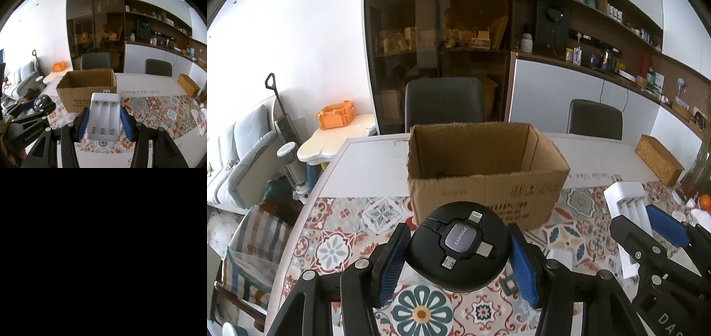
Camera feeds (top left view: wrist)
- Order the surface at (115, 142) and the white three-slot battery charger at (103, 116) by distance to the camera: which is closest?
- The white three-slot battery charger at (103, 116)
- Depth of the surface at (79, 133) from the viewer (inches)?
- 2.6 in
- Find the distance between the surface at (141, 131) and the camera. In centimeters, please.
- 6.1 cm
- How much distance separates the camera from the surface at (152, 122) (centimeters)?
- 28.9 cm
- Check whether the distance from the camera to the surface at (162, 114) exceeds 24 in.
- No
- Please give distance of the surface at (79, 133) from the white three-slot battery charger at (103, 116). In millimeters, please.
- 50 mm
